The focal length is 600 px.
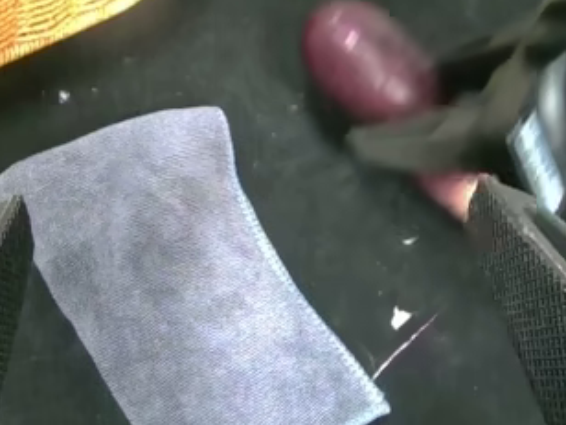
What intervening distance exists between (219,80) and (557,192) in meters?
0.176

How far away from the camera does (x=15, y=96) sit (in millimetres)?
274

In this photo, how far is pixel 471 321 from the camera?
12.98 inches

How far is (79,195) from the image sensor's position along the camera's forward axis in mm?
240

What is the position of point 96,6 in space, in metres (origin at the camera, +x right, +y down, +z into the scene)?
(-0.096, -0.106, 0.296)

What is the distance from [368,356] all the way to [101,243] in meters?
0.143

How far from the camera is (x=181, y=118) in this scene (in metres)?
0.279

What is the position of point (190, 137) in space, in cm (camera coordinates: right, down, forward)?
(-4.4, -3.5, 27.8)

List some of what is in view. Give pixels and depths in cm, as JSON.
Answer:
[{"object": "sweet potato", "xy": [372, 56], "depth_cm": 27.9}]

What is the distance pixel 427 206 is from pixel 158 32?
7.01 inches

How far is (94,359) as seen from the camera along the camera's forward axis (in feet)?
0.749

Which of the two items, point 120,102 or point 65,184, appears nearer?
point 65,184

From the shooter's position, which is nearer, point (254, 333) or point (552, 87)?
point (552, 87)

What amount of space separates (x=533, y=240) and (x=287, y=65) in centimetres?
25.8

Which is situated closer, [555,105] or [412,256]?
[555,105]

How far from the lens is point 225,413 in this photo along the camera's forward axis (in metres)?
0.234

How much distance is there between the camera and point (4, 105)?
0.270 metres

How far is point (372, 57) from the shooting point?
0.914 ft
